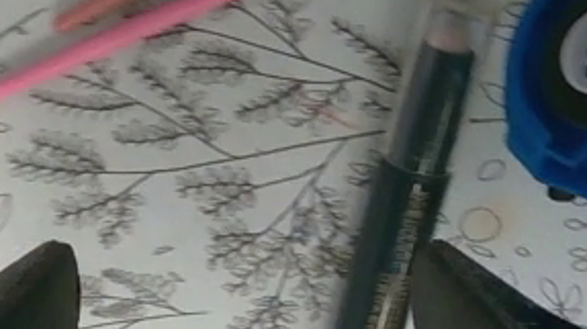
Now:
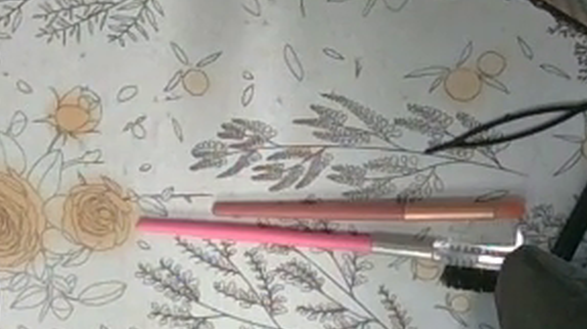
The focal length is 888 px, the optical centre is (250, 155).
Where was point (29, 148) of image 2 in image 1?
out of view
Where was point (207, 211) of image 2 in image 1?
[52, 34]
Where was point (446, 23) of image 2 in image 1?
out of view
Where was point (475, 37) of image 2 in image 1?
out of view
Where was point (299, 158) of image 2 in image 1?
out of view
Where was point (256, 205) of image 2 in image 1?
out of view
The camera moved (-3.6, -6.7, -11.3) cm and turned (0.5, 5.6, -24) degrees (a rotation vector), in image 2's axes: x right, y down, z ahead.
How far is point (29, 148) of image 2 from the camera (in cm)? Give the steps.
Same point in image 1: out of view, so can't triangulate
Depth by eye ≈ 32.6 cm
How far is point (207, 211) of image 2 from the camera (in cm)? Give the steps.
Same point in image 1: (52, 34)
Lens distortion: small
Without the rotation = (52, 34) rotated by (-0.5, -5.6, 24) degrees = (29, -51)
Parallax in y = -51 − 211 = -262 px
Pixels from centre = -51 − 155 = -206 px
Depth = (focal length × move down − pixels from centre × move ahead) / parallax = (888 × (-6.7) − (-206) × (-11.3)) / (-262) = (-5949.6 − 2327.8) / (-262) = -8277.4 / (-262) = 31.6 cm
